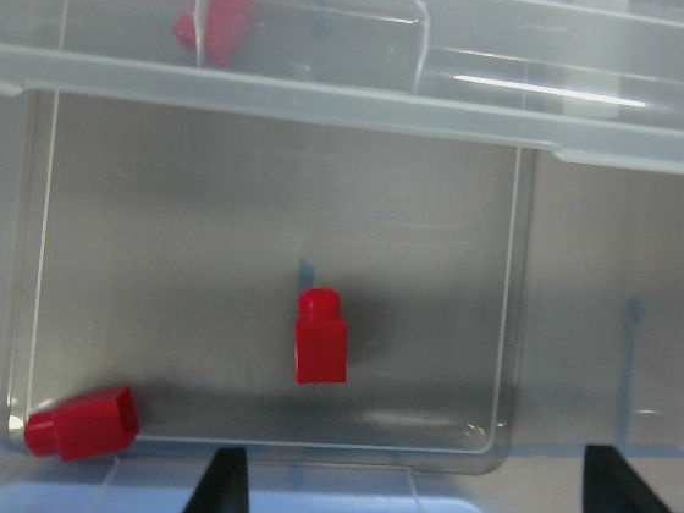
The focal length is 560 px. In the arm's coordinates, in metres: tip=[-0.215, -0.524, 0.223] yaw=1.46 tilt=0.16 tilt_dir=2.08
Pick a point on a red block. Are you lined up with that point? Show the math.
Red block: pixel (321, 336)
Where the gripper would land: (351, 333)
Offset right in the picture ≈ -0.022 m
Offset up in the picture ≈ 0.004 m
Picture right, in the arm's axes = (cos(yaw), sin(yaw)) = (cos(1.46), sin(1.46)) = (0.111, 0.994)
Picture up, in the arm's axes = (-sin(yaw), cos(yaw)) = (-0.994, 0.111)
Move = offset right · picture right + offset up · picture up = -0.022 · (0.111, 0.994) + 0.004 · (-0.994, 0.111) = (-0.006, -0.021) m
New position = tip + move = (-0.215, -0.524) + (-0.006, -0.021) = (-0.221, -0.545) m
Length of the move = √((-0.006)² + (-0.021)²) = 0.022 m
Lined up (within 0.02 m)? 0.022 ≥ 0.02, so no
